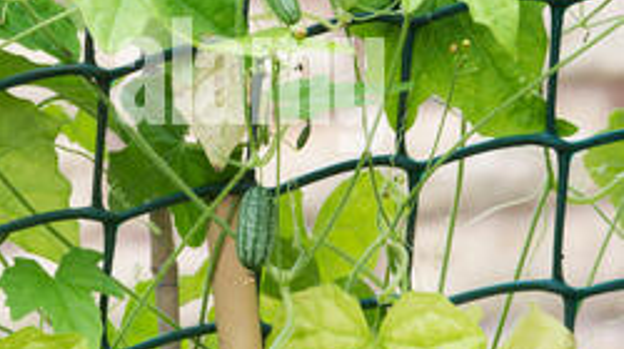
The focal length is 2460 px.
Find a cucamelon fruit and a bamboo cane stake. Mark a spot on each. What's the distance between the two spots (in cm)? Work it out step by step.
Cucamelon fruit: pixel (255, 225), depth ~ 79.0 cm
Bamboo cane stake: pixel (233, 322), depth ~ 81.5 cm
Offset across the image ~ 3.4 cm
Depth offset = 81.5 - 79.0 = 2.5 cm
Straight-line distance = sqrt(offset across the image**2 + depth offset**2) = sqrt(3.4**2 + 2.5**2) = 4.2 cm
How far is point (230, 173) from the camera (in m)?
0.820
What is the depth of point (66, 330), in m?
0.788
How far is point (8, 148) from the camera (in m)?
0.838
